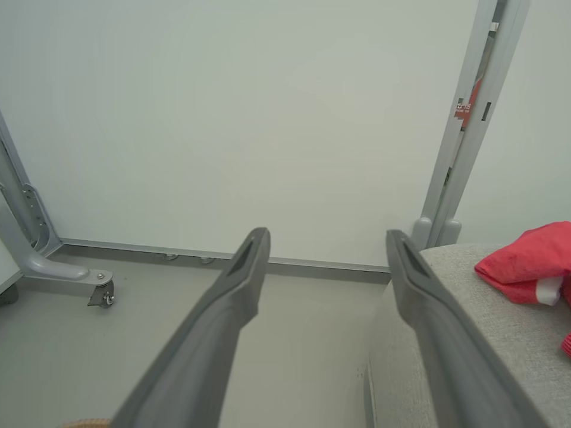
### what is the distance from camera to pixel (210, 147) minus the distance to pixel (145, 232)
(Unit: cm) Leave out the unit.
-14.1

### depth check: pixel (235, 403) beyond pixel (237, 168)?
no

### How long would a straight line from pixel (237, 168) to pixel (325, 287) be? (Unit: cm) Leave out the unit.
37.5

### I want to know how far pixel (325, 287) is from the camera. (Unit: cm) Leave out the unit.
75.6

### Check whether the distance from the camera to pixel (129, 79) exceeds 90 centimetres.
no

